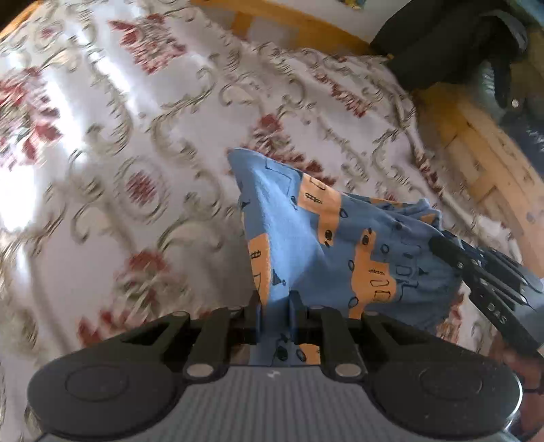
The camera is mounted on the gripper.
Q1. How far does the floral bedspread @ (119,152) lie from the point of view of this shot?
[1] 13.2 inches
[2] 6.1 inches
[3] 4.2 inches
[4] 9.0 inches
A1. [4]

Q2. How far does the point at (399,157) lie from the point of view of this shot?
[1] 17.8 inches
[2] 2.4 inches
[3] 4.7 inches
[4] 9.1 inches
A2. [1]

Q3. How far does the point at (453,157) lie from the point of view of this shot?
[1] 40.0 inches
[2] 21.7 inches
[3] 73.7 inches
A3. [2]

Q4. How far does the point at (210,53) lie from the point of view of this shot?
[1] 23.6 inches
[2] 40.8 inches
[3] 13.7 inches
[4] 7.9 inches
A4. [3]

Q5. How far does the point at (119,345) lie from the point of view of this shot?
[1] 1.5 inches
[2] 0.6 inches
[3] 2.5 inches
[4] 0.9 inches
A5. [3]

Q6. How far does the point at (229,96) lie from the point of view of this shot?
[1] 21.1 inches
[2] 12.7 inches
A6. [2]

